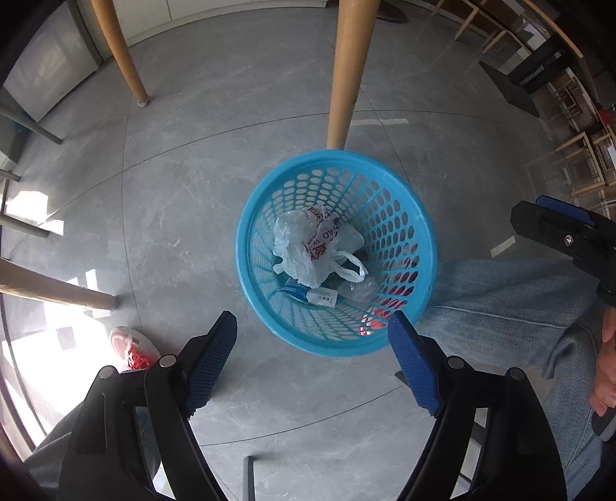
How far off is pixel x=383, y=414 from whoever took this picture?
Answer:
Maybe 0.505 metres.
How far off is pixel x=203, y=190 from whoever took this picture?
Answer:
Maybe 0.520 metres.
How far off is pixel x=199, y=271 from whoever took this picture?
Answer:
Maybe 0.492 metres.
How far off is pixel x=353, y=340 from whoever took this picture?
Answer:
Maybe 0.294 metres.
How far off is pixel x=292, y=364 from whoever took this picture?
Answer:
Maybe 0.494 metres.
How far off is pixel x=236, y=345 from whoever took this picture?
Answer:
Maybe 0.482 metres.
